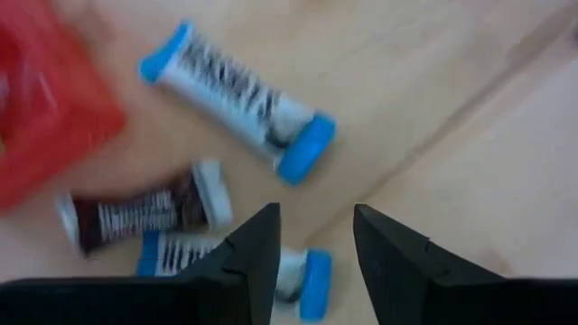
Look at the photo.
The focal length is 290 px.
Q: What's the fingertip-to-target distance if the target is the red bin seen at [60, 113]? Tell me briefly.
A: About 100 mm straight-line.
